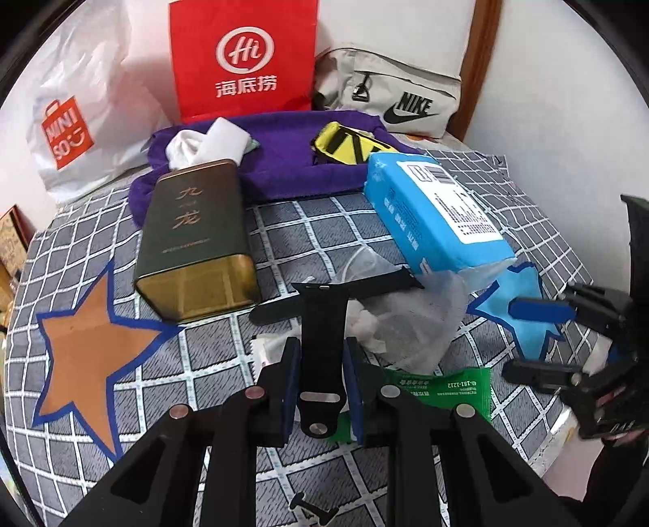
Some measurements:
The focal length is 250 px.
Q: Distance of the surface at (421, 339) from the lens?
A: 17.7 cm.
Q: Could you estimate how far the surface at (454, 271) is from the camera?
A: 15.9 cm.
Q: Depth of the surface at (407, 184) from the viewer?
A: 20.1 cm.
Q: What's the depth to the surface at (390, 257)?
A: 22.6 cm.
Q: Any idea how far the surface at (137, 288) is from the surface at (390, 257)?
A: 20.7 cm.
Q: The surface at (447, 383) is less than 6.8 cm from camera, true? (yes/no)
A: No.
